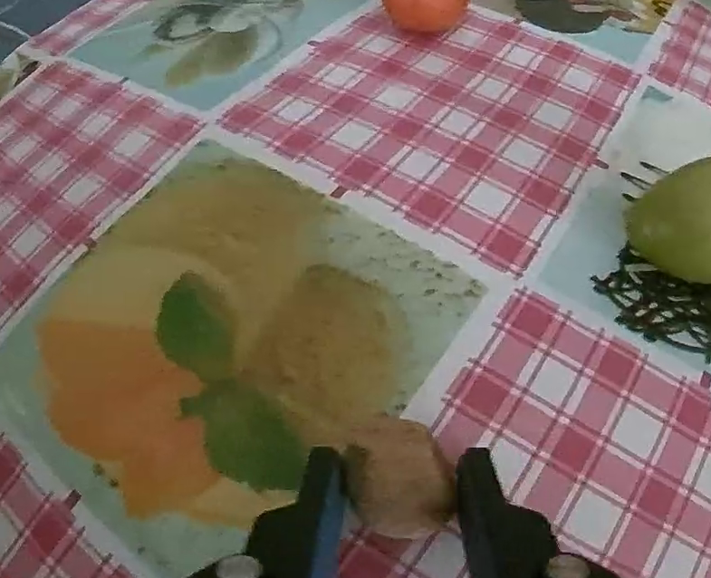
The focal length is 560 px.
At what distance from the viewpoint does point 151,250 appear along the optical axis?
0.167m

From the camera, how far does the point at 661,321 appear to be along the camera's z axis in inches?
5.65

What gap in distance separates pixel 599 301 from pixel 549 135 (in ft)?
0.230

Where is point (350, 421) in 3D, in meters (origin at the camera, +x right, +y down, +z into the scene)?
(-0.002, 0.033, 0.134)

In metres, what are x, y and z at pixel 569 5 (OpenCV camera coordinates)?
(0.101, -0.140, 0.231)

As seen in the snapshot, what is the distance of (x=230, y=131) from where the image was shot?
194mm

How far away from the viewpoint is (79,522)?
122mm

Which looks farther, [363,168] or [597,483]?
[363,168]

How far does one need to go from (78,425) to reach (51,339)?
32 millimetres

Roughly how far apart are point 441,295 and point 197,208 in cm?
8.3

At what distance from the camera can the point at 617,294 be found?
0.149m

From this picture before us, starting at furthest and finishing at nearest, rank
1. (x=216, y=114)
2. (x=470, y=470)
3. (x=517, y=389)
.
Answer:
(x=216, y=114) > (x=517, y=389) > (x=470, y=470)

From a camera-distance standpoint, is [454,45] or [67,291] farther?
[454,45]

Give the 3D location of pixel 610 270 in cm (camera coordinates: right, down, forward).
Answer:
(7.6, -0.6, 15.4)

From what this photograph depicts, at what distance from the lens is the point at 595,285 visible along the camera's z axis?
5.96 inches

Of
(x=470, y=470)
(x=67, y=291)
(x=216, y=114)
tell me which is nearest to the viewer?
(x=470, y=470)

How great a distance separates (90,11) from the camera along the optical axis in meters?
0.268

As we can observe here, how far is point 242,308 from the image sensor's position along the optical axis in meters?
0.154

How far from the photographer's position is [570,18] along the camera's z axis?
0.737 ft

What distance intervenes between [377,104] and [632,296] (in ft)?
0.369

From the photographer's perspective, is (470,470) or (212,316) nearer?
(470,470)

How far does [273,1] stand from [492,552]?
0.257 meters

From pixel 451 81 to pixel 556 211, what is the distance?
7.2 centimetres
